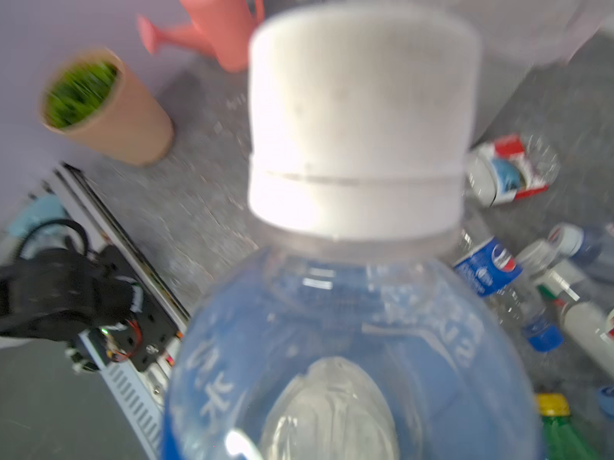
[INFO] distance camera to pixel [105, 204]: 49.9 centimeters.
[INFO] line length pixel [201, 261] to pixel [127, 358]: 16.0 centimeters.
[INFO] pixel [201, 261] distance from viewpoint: 41.7 centimeters.
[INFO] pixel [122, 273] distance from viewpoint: 43.4 centimeters.
